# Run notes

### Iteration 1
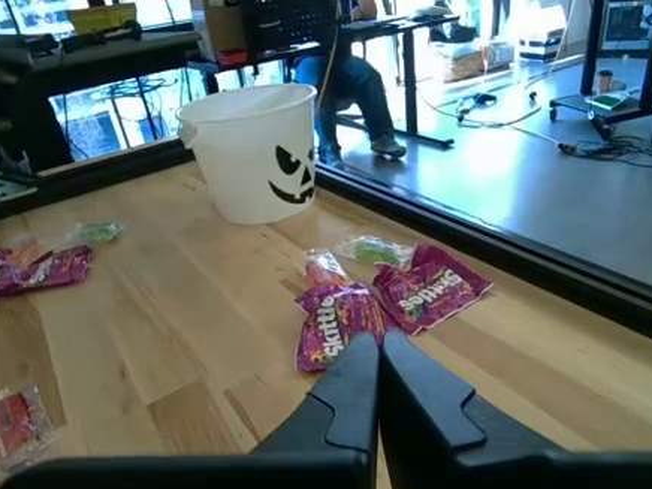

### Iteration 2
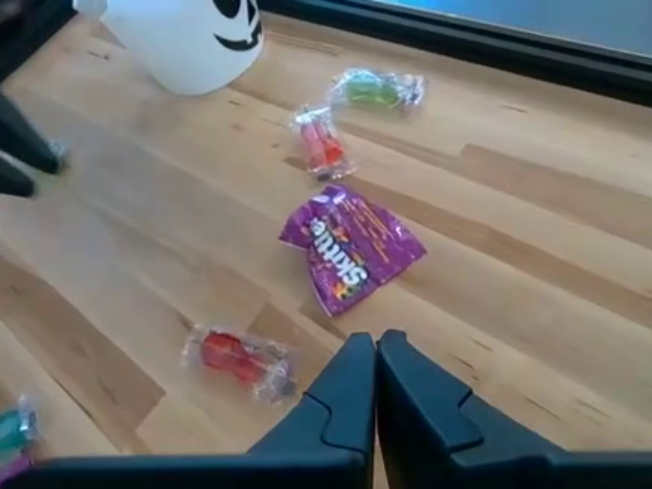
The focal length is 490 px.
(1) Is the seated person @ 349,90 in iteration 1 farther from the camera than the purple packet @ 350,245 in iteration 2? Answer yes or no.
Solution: Yes.
